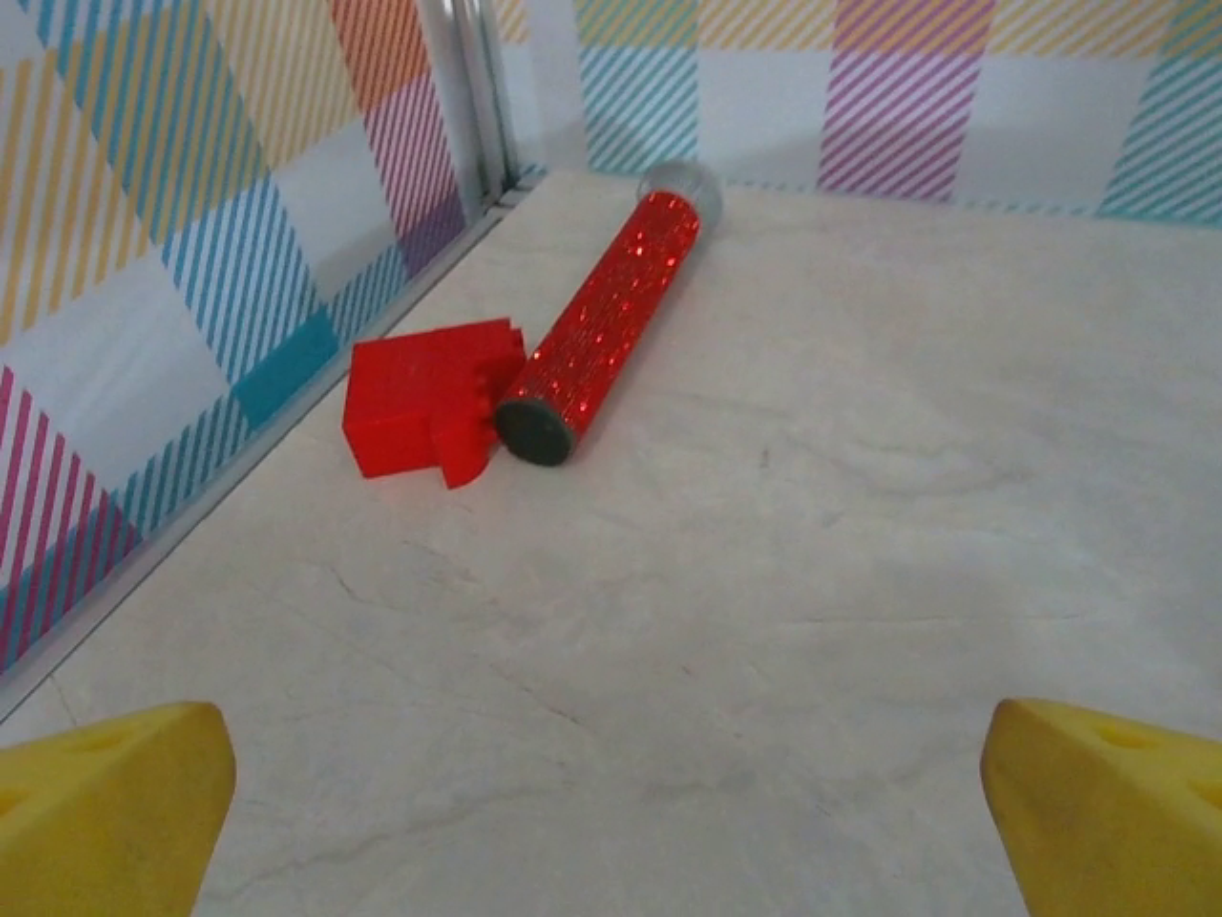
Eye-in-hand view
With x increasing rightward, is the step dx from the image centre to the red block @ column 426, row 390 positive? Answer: no
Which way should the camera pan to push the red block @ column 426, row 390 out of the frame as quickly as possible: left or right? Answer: right
